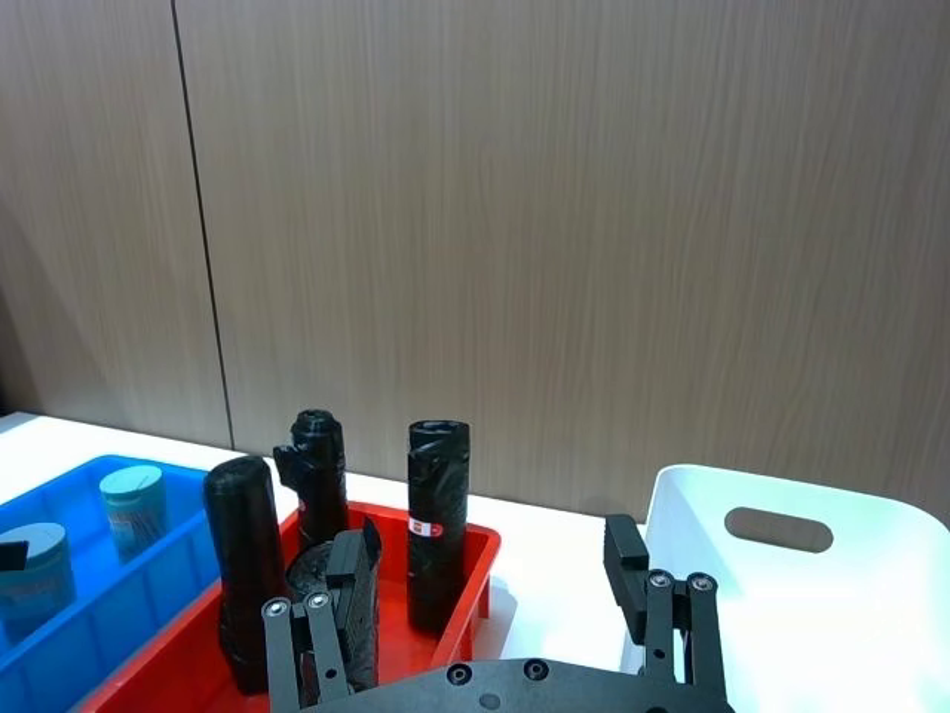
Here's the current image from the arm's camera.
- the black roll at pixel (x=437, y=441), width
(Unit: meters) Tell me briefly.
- The black roll at pixel (x=437, y=441) is roughly 0.040 meters across.
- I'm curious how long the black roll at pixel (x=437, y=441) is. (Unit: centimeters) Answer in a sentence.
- Along its longest axis, the black roll at pixel (x=437, y=441) measures 16.2 centimeters.
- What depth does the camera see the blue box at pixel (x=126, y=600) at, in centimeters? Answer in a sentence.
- The estimated depth of the blue box at pixel (x=126, y=600) from the camera is 42.0 centimeters.
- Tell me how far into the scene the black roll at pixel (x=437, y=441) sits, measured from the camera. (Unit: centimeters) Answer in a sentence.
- In this image, the depth of the black roll at pixel (x=437, y=441) is roughly 42.1 centimeters.
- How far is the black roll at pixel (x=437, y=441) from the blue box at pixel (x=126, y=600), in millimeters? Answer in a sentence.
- The distance of the black roll at pixel (x=437, y=441) from the blue box at pixel (x=126, y=600) is about 253 millimeters.
